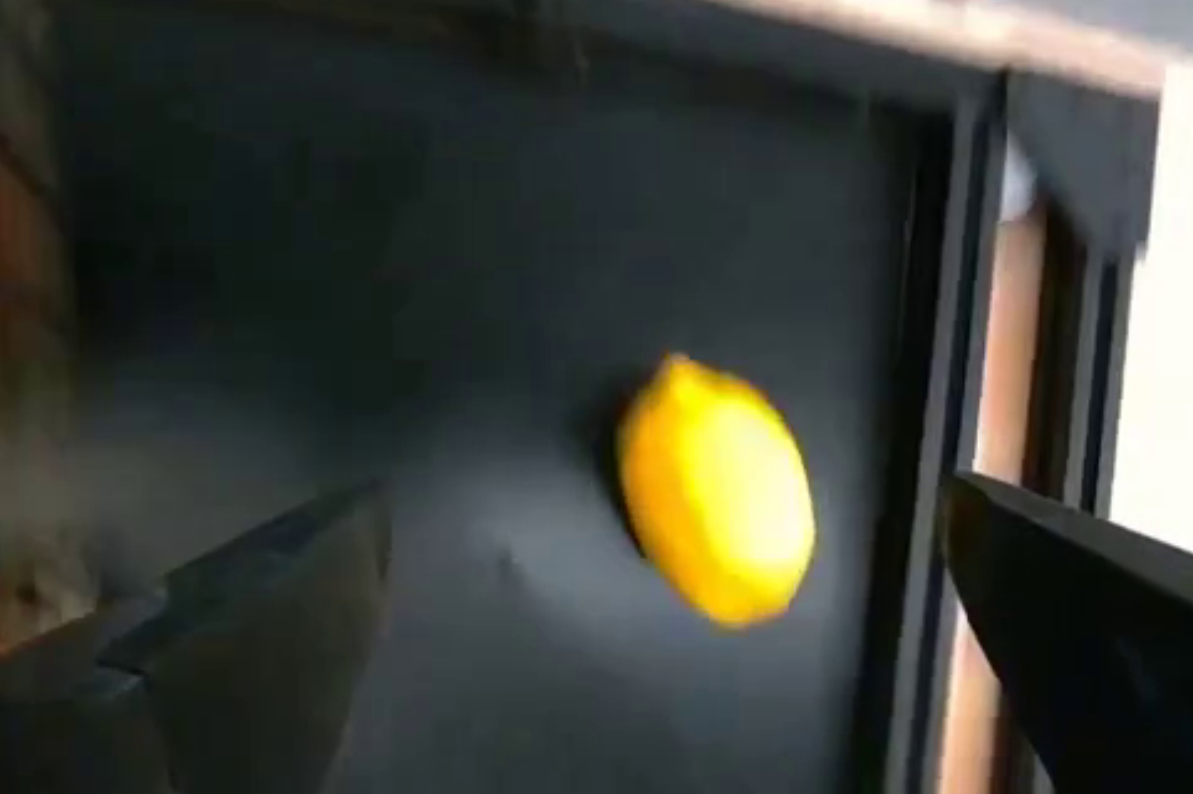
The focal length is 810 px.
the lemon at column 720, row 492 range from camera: 21 cm
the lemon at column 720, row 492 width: 7 cm
